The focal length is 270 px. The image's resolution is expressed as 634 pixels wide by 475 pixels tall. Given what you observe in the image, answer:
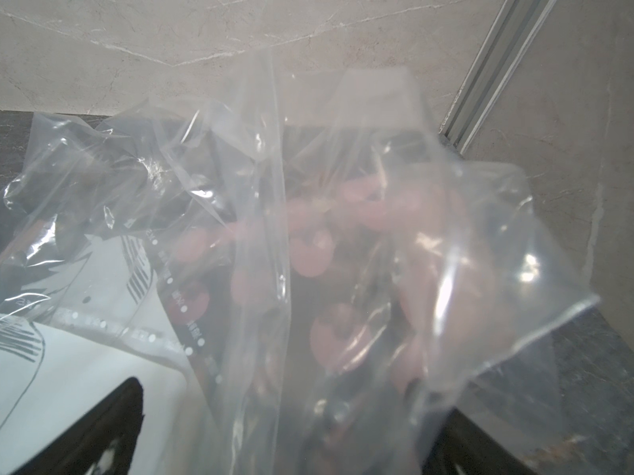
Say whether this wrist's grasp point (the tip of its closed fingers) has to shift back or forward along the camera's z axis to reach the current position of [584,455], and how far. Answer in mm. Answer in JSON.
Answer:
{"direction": "forward", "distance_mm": 89}

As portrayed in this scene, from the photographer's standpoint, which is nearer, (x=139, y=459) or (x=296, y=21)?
(x=139, y=459)

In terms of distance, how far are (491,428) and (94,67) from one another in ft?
1.75

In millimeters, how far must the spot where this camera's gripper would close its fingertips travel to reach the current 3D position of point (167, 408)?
72

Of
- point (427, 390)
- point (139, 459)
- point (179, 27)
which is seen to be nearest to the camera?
point (139, 459)

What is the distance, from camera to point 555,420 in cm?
19.0

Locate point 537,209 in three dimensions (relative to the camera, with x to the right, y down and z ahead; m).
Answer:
(0.268, -0.032, 0.375)

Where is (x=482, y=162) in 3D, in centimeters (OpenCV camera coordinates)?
(23.1, -10.0, 42.0)

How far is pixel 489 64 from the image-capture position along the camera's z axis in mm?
406

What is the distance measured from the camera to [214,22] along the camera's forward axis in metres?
0.32

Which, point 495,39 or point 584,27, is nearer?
point 584,27

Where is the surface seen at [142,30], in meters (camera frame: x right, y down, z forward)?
(-0.220, -0.243, 0.306)

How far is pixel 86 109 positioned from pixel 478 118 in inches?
22.95

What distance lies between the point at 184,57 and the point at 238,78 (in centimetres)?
7.4

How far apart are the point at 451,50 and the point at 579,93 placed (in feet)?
0.49

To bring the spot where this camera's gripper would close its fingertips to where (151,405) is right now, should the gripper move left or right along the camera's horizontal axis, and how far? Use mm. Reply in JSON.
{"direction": "left", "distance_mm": 37}

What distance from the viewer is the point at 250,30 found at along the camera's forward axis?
13.01 inches

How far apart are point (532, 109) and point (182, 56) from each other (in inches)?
18.00

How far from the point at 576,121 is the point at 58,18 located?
2.007 feet

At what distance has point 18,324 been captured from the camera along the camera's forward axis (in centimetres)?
13.0

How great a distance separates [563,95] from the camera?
0.35m

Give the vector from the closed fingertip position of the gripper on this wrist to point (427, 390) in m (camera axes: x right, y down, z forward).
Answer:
(0.080, 0.037, 0.081)

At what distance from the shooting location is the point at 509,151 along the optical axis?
0.41 m

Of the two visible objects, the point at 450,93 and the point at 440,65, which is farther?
the point at 450,93

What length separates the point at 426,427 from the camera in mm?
88

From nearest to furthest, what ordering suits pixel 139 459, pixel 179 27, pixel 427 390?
pixel 139 459 → pixel 427 390 → pixel 179 27

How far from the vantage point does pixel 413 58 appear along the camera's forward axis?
1.275 feet
